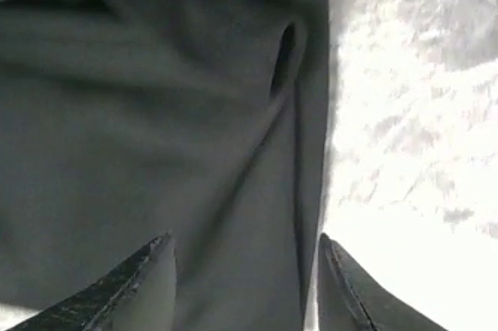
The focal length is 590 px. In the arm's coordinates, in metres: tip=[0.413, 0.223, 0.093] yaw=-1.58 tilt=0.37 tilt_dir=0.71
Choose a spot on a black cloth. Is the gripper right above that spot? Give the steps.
Black cloth: at (63, 25)
Going straight down, the gripper lands at: (300, 122)
Gap right in the image ≈ -0.074 m
Gap up in the image ≈ 0.035 m
Image right, in the arm's axes = (cos(yaw), sin(yaw)) = (cos(-1.58), sin(-1.58)) = (-0.009, -1.000)
Image up, in the arm's axes = (-sin(yaw), cos(yaw)) = (1.000, -0.009)
Move = gap right × image right + gap up × image up = -0.074 × (-0.009, -1.000) + 0.035 × (1.000, -0.009) = (0.036, 0.074) m
Goal = tip + move = (0.413, 0.223) + (0.036, 0.074) = (0.449, 0.297) m
Length of the move = √(0.036² + 0.074²) = 0.082 m
Lined up (within 0.02 m)? 0.082 ≥ 0.02, so no
